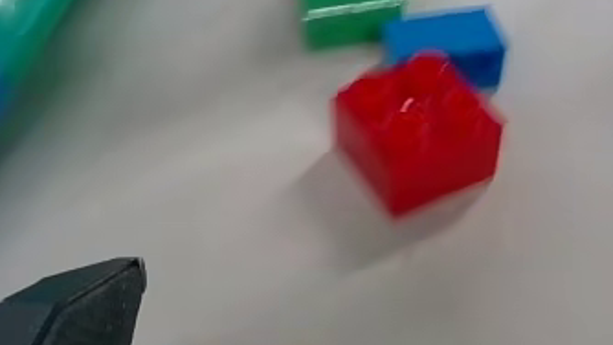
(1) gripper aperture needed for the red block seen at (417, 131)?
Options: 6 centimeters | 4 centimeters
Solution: 4 centimeters
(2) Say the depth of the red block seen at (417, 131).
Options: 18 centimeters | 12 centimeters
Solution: 18 centimeters
